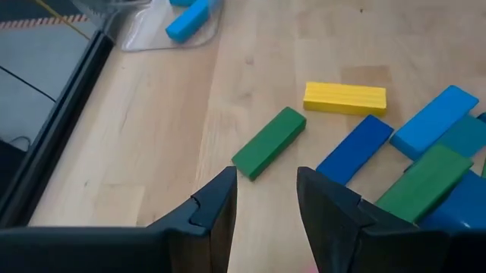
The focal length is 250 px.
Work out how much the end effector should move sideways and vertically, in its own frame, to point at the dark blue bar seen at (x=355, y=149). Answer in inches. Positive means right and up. 3.2, -0.9
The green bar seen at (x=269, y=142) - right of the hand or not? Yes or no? yes
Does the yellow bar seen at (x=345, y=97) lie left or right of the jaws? right
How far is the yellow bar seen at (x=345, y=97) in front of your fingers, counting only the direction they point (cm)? 13.0
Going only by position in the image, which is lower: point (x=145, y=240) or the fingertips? point (x=145, y=240)
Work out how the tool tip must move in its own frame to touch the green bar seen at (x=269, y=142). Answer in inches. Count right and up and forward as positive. 0.5, -0.9, 4.2
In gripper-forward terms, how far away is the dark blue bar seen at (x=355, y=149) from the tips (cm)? 9.2
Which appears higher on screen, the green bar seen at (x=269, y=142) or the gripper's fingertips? the green bar seen at (x=269, y=142)
